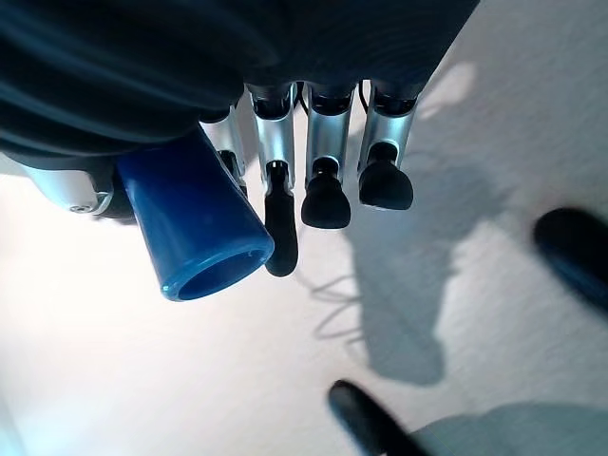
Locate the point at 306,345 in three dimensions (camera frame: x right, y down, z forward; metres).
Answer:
(0.026, 0.162, 0.472)

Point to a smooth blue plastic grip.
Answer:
(196, 226)

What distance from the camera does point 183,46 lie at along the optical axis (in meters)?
0.046

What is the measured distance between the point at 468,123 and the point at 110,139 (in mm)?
417

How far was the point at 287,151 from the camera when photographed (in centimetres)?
14.2

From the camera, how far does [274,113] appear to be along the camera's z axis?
124mm

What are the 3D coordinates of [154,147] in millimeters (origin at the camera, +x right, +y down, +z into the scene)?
(-38, -26, 83)

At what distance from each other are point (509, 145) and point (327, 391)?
16.23 inches

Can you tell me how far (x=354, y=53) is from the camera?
7.0cm

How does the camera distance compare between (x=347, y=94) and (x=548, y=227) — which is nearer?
(x=347, y=94)

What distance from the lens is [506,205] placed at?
361 mm

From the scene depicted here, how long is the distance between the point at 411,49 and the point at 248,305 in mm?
465

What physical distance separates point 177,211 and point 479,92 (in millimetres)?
416

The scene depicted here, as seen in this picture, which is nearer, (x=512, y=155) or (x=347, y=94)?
(x=347, y=94)

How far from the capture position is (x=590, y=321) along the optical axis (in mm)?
333

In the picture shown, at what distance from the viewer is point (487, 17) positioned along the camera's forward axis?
344 mm

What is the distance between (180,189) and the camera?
7.6cm

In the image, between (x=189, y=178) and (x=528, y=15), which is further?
(x=528, y=15)
